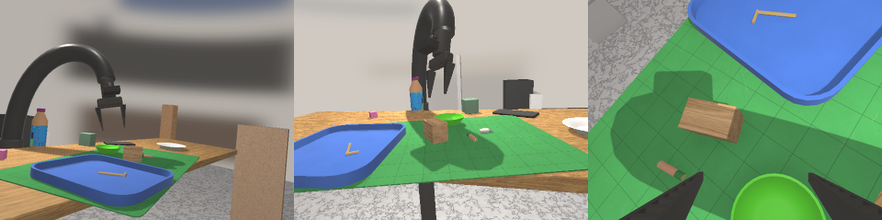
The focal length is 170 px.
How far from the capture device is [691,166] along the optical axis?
0.803 ft

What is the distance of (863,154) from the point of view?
19.0 centimetres

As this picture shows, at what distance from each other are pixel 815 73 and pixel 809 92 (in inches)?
1.22

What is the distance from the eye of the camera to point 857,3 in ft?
0.816

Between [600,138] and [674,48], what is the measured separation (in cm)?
20.1

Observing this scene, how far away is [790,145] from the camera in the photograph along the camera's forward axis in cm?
21.6

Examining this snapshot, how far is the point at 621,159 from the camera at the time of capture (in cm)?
27.9

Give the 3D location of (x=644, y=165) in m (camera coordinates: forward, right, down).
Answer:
(0.266, -0.137, 0.084)

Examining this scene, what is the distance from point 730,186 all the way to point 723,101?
12.3cm

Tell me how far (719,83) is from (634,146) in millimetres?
169

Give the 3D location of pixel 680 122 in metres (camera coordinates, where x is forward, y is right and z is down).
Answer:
(0.214, -0.067, 0.016)

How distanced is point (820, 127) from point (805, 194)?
8.5cm

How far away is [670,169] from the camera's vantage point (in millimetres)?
241

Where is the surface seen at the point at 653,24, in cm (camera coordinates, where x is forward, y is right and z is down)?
(175.2, -80.8, -86.0)

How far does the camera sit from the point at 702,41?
12.28 inches

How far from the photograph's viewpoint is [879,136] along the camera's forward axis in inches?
7.51

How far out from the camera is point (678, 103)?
0.930 ft
